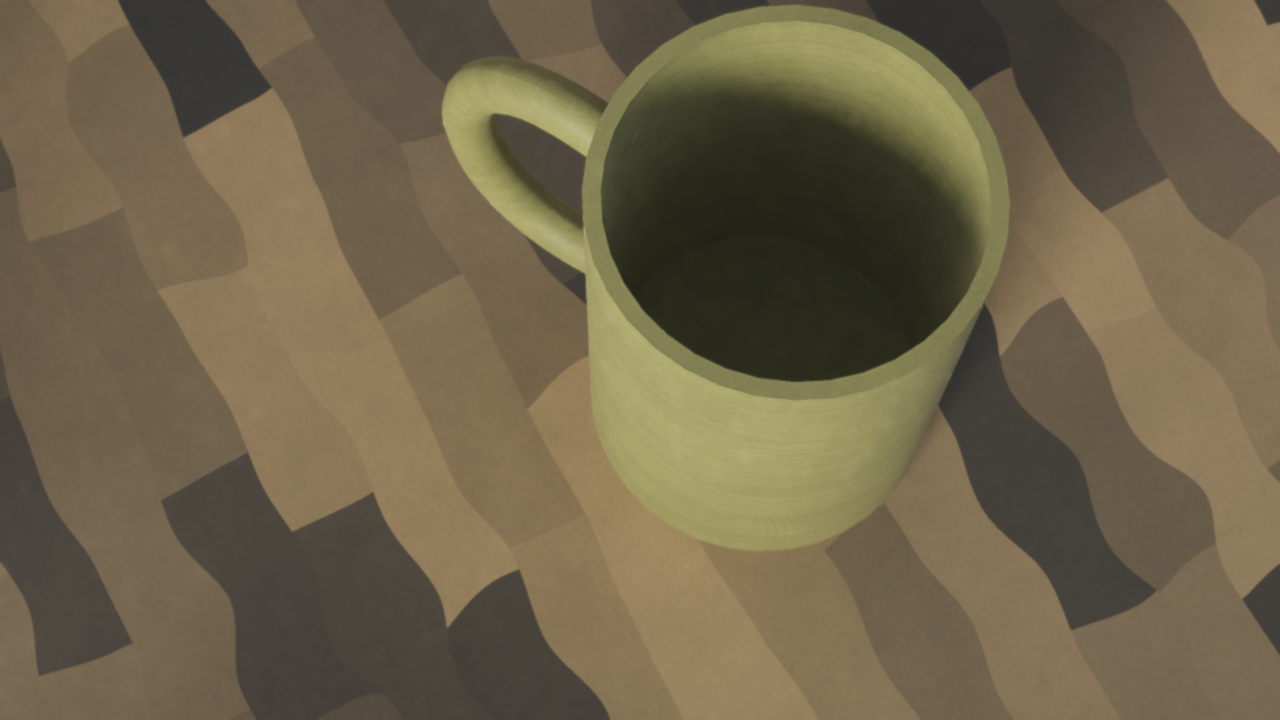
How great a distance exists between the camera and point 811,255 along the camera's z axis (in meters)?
0.454

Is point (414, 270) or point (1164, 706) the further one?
point (414, 270)

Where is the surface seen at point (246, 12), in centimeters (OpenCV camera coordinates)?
(-8.5, -7.5, 47.6)

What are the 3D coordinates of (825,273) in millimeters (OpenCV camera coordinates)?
(38, -18, 453)

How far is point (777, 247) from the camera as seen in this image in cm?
45.5

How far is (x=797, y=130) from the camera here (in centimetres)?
40.5

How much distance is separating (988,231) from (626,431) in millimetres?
85

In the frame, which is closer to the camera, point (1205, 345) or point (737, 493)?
point (737, 493)

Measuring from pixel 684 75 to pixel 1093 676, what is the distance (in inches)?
5.86

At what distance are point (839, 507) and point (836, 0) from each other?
0.402ft

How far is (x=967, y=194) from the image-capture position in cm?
37.3

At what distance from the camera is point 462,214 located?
1.512 ft

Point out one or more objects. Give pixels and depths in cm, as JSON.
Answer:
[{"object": "mug", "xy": [759, 257], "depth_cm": 45.4}]

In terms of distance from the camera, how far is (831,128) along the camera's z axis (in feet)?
1.316

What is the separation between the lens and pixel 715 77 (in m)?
0.380

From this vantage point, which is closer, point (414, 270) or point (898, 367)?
point (898, 367)

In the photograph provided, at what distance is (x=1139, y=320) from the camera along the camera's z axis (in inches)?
17.89

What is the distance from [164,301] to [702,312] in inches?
4.37
